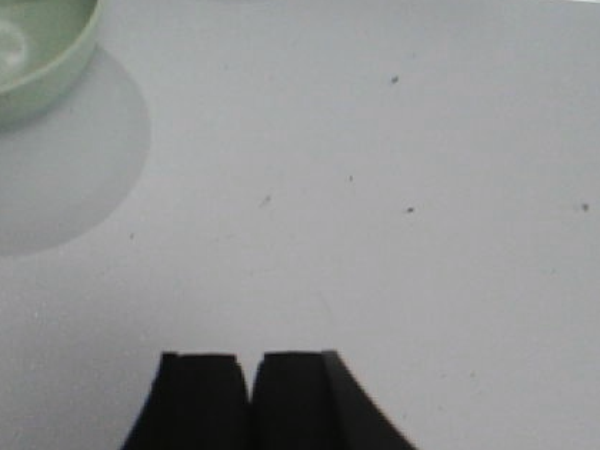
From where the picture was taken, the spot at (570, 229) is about fourteen inches away.
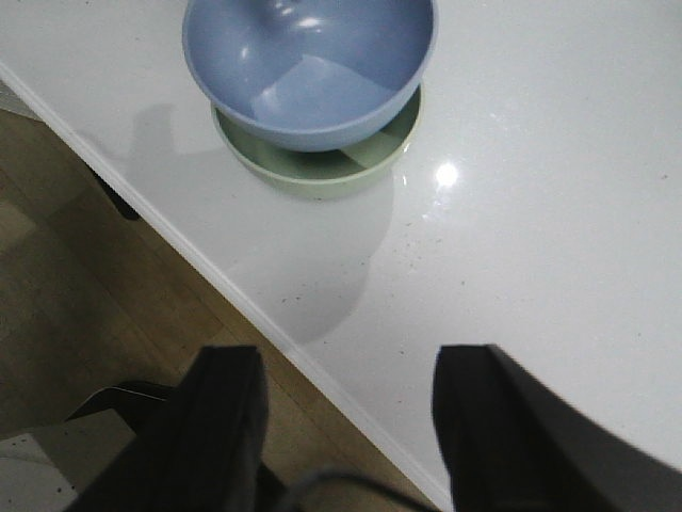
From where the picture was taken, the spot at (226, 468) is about three inches away.
